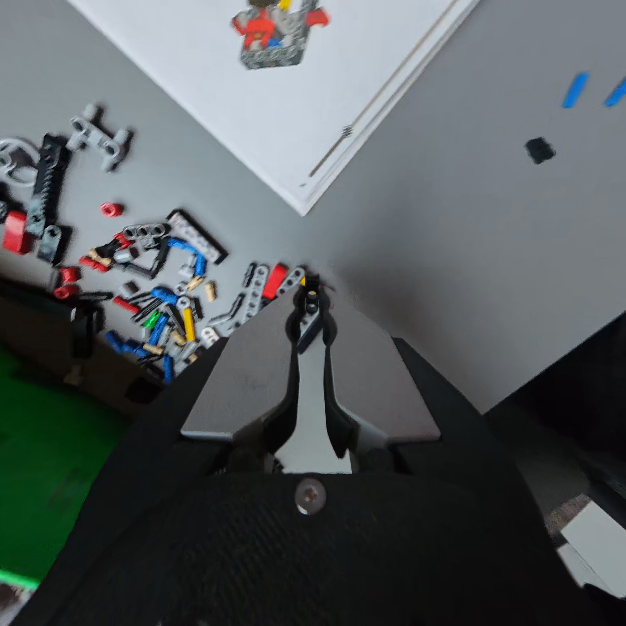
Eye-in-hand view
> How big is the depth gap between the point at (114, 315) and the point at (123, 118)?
roughly 3.5 cm
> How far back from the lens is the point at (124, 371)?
roughly 19.0 cm
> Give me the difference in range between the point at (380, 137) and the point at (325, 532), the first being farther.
roughly 11.4 cm
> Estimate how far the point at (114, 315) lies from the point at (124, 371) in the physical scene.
roughly 4.3 cm
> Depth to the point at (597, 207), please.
roughly 19.2 cm
